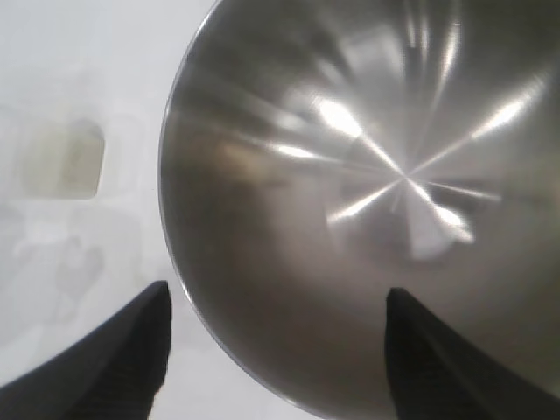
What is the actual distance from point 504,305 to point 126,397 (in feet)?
0.719

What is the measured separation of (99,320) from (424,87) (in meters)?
0.276

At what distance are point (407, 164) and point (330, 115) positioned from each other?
60 millimetres

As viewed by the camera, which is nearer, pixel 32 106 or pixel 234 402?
pixel 234 402

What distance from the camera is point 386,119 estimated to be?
289 mm

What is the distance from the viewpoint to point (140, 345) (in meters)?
0.097

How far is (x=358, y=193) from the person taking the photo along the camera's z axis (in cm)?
29.5

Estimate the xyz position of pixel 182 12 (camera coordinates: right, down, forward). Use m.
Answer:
(-0.080, -0.150, 0.359)

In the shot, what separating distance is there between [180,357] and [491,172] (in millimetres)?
233

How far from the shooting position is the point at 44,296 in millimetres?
345

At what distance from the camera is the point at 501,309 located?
248mm

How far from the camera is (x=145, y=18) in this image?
36.9 cm

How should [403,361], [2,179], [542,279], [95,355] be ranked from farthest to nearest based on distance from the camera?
[2,179] > [542,279] > [403,361] > [95,355]

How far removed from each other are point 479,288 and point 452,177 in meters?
0.065

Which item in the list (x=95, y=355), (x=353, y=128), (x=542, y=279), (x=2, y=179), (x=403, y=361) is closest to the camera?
(x=95, y=355)

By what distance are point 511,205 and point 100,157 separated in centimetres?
28.6

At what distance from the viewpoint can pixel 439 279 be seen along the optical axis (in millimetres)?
265

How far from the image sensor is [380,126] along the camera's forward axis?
29.1cm

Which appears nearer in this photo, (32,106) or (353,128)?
(353,128)

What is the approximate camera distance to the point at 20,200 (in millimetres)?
363

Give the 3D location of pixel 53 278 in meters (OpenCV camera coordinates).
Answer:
(-0.175, 0.060, 0.346)

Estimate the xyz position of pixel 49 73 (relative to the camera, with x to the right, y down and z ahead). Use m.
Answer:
(-0.195, -0.106, 0.378)

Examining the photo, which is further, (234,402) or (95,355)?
(234,402)
